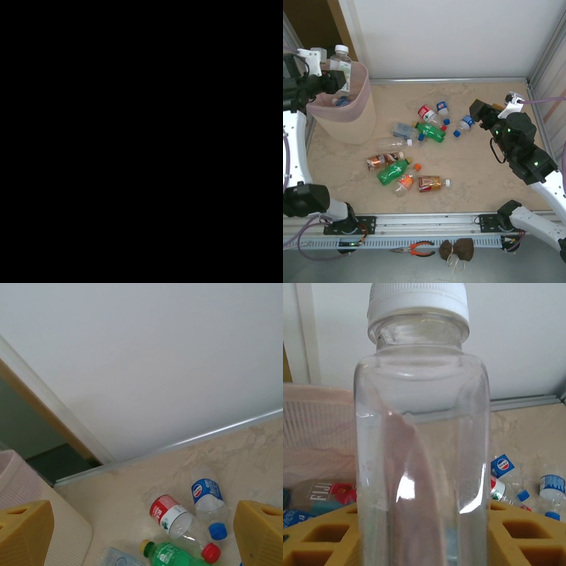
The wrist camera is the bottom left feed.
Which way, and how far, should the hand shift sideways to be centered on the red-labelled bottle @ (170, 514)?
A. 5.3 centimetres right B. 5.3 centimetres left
A. 5.3 centimetres right
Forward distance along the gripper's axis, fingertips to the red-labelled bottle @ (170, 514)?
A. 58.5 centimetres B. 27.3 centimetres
B. 27.3 centimetres
